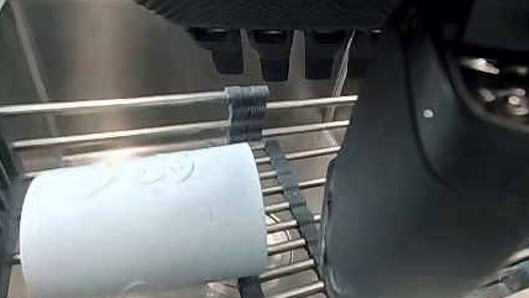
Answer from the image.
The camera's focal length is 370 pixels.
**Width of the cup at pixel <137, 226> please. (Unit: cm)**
approx. 7.2 cm

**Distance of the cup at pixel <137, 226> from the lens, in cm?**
approx. 18.6 cm

